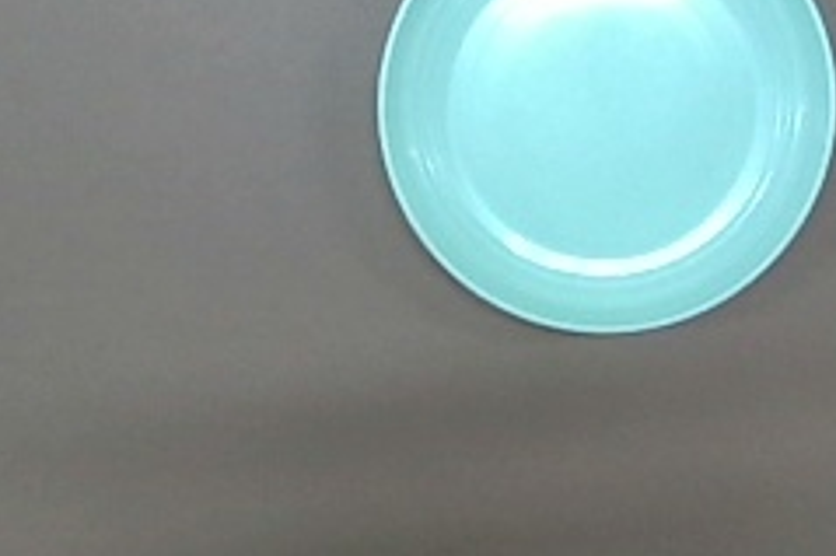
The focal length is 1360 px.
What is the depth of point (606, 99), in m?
0.601
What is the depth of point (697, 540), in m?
0.629
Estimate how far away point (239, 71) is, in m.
0.606
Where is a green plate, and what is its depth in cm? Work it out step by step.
Pixel: (603, 110)
Edges: (379, 103), (834, 103)
Span in pixels = 834 − 379 = 455 px
Real span ≈ 19.6 cm
Depth = focal length × real span ÷ span in pixels = 1360 × 19.6 ÷ 455 = 58.6 cm
